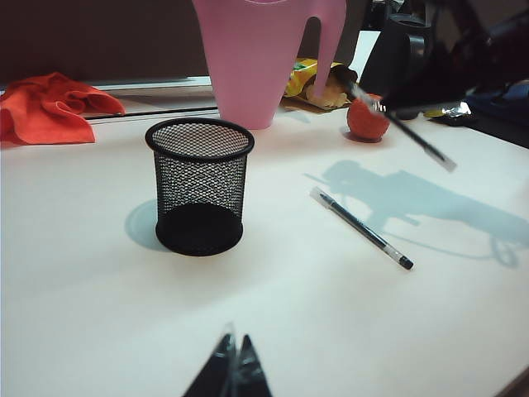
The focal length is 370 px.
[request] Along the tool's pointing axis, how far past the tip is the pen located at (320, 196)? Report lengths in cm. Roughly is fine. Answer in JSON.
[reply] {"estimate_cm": 33}
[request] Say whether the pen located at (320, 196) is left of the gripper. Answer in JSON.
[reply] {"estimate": false}
